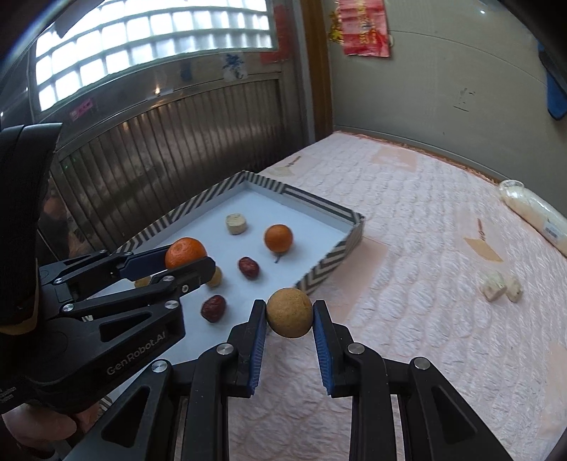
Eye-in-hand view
Give me the depth of point (376, 234). No need to be exact. 10 inches.
Find the real distance, not the image one, between the tan ball-shaped fruit at (289, 312) and the pink quilted bed cover at (425, 248). No need to be exact. 9 inches.
What distance is the pink quilted bed cover at (425, 248) from the camera at? No need to be exact. 9 inches.
Ranking the tan ball-shaped fruit at (289, 312) and point (181, 254) by distance from the camera, which comes out farther? Point (181, 254).
Given point (374, 225) and point (270, 128), return the one farther from the camera. Point (270, 128).
What distance separates point (113, 195) from the camera? No need to be exact. 12 inches.
